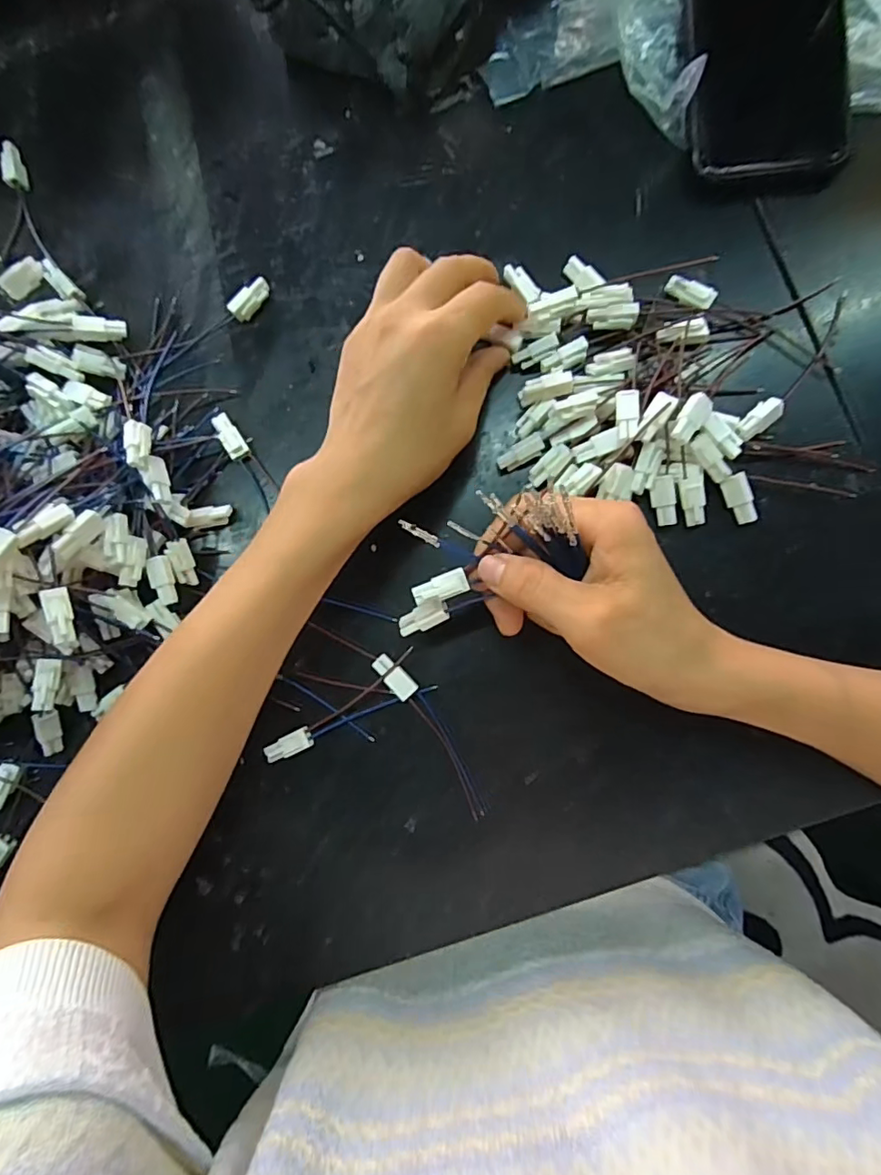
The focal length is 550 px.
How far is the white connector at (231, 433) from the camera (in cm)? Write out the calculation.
Edges: (215, 415), (243, 459)
Actual size ~ 2.9 cm
Size in pixels = sqrt((243 - 215)**2 + (459 - 415)**2) = 52 px
Depth = focal length * actual size / size in pixels = 550 * 2.9 / 52 = 30.7 cm
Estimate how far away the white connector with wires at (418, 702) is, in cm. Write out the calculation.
Edges: (380, 654), (485, 810)
Actual size ~ 9.6 cm
Size in pixels = sqrt((485 - 380)**2 + (810 - 654)**2) = 188 px
Depth = focal length * actual size / size in pixels = 550 * 9.6 / 188 = 28.1 cm
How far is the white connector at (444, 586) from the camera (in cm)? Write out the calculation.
Edges: (413, 599), (467, 577)
Actual size ~ 2.6 cm
Size in pixels = sqrt((467 - 413)**2 + (599 - 577)**2) = 58 px
Depth = focal length * actual size / size in pixels = 550 * 2.6 / 58 = 24.7 cm
